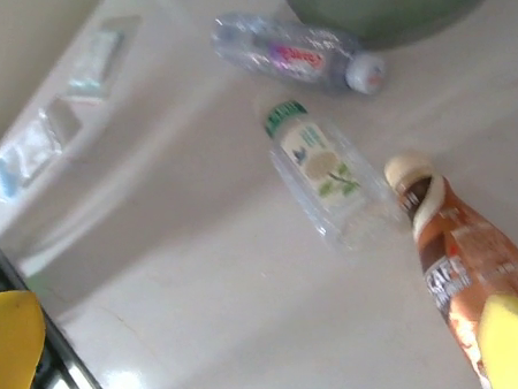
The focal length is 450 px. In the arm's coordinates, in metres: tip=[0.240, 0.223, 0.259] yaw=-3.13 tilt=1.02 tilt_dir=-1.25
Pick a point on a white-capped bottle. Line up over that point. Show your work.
White-capped bottle: at (344, 197)
Spot straight below the gripper: (431, 367)
Gap right in the image ~ -0.031 m
Gap up in the image ~ 0.101 m
Image right, in the arm's axes = (cos(yaw), sin(yaw)) = (cos(-3.13), sin(-3.13)) = (-1.000, -0.012)
Image up, in the arm's axes = (-sin(yaw), cos(yaw)) = (0.012, -1.000)
Move = gap right * image right + gap up * image up = -0.031 * (-1.000, -0.012) + 0.101 * (0.012, -1.000) = (0.032, -0.101) m
Target = tip + move = (0.240, 0.223) + (0.032, -0.101) = (0.272, 0.122) m
Distance to move = sqrt(0.032**2 + (-0.101)**2) = 0.106 m
Lined up to begin with (within 0.02 m)? 0.106 >= 0.02, so no
